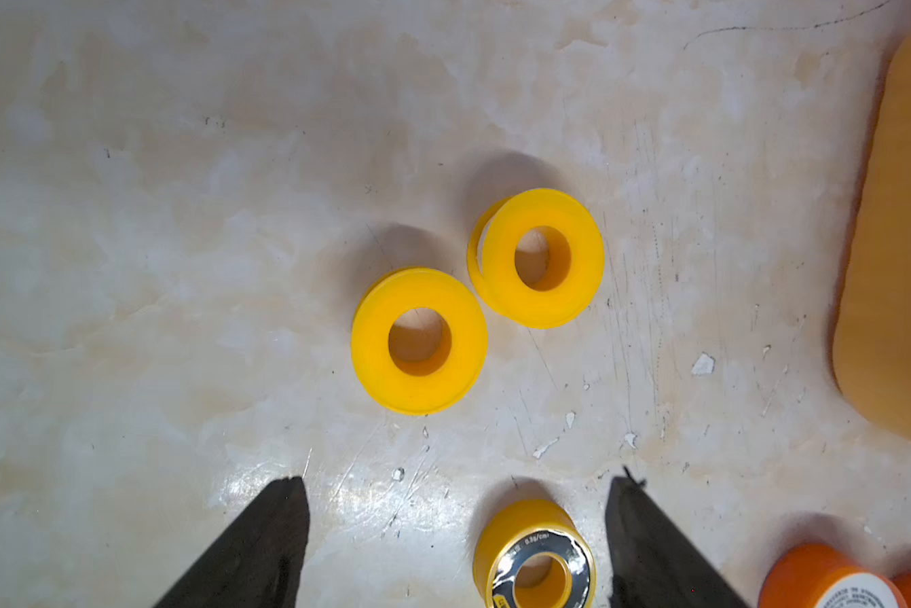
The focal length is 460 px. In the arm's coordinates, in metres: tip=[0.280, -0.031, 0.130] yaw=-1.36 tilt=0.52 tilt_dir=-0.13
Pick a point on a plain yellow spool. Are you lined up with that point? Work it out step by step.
Plain yellow spool: at (415, 388)
Spot straight below the gripper: (401, 388)
Gap right in the image ≈ 0.006 m
Gap up in the image ≈ 0.000 m
Image right, in the arm's axes = (cos(yaw), sin(yaw)) = (cos(-1.36), sin(-1.36)) = (0.209, -0.978)
Image up, in the arm's axes = (-sin(yaw), cos(yaw)) = (0.978, 0.209)
Move = gap right * image right + gap up * image up = 0.006 * (0.209, -0.978) + 0.000 * (0.978, 0.209) = (0.001, -0.006) m
Goal = tip + move = (0.280, -0.031) + (0.001, -0.006) = (0.281, -0.037) m
Length of the move = sqrt(0.001^2 + (-0.006)^2) = 0.006 m
Lined up (within 0.02 m)? 0.006 < 0.02, so yes
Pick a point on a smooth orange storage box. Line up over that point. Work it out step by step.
Smooth orange storage box: at (904, 326)
Spot straight below the gripper: (401, 388)
Gap right in the image ≈ 0.238 m
Gap up in the image ≈ 0.020 m
Image right, in the arm's axes = (cos(yaw), sin(yaw)) = (cos(-1.36), sin(-1.36)) = (0.209, -0.978)
Image up, in the arm's axes = (-sin(yaw), cos(yaw)) = (0.978, 0.209)
Move = gap right * image right + gap up * image up = 0.238 * (0.209, -0.978) + 0.020 * (0.978, 0.209) = (0.069, -0.229) m
Goal = tip + move = (0.280, -0.031) + (0.069, -0.229) = (0.349, -0.260) m
Length of the move = sqrt(0.069^2 + (-0.229)^2) = 0.239 m
Lined up before the move (within 0.02 m)? 0.239 >= 0.02, so no
